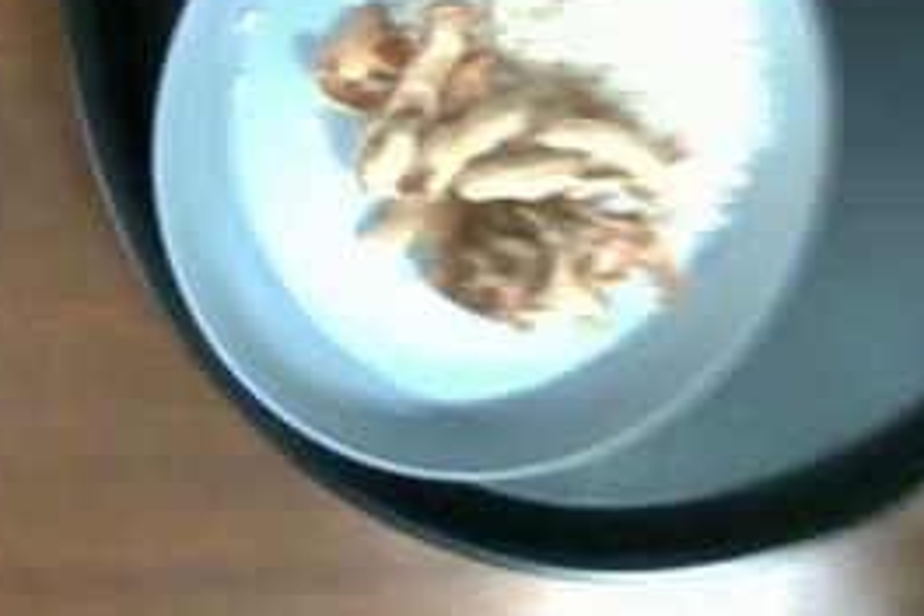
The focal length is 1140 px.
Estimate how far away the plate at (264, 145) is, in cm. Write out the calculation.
Actual span ≈ 19.0 cm
Opposite edges: (155, 131), (834, 131)
Apparent span = 834 − 155 = 679 px
Distance from the camera = focal length × actual span ÷ apparent span = 1140 × 19.0 ÷ 679 = 31.9 cm
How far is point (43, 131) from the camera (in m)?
0.29
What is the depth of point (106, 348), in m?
0.32
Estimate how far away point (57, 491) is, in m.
0.33
